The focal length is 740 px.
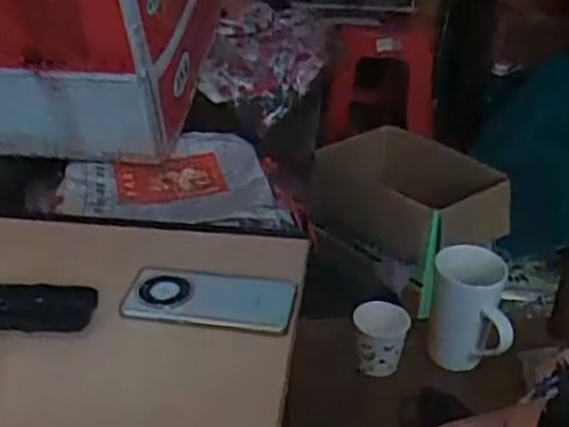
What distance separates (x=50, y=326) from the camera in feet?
2.273

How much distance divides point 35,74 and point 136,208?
267 mm

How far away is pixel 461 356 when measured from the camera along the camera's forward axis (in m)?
0.937

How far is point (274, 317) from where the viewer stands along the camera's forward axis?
0.706 metres

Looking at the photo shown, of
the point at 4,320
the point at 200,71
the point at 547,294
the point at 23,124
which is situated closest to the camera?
the point at 4,320

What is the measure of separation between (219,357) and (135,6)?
1.792 ft

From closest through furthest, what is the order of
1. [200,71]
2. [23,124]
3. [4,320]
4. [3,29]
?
1. [4,320]
2. [3,29]
3. [23,124]
4. [200,71]

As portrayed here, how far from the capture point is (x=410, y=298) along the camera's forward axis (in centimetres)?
173.9

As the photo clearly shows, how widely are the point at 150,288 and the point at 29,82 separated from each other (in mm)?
607

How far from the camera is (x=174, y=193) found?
125.3 cm

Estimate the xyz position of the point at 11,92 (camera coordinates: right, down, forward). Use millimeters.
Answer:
(-448, -199, 1218)

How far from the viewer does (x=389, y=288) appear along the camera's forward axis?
1.711m

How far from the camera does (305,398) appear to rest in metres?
0.890

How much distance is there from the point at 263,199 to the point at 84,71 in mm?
350

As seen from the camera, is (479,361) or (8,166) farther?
(8,166)

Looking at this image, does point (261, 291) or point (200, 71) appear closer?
point (261, 291)

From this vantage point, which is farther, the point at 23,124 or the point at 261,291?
the point at 23,124

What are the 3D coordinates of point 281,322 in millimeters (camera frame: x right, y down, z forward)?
(-3, 103, 704)

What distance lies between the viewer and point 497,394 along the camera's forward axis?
93.6 cm

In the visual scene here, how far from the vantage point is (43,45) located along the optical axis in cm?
112.8

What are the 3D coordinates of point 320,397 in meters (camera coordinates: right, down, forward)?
(0.044, 0.222, 0.896)

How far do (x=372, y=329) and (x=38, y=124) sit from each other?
27.35 inches

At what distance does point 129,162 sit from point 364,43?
125.3 cm
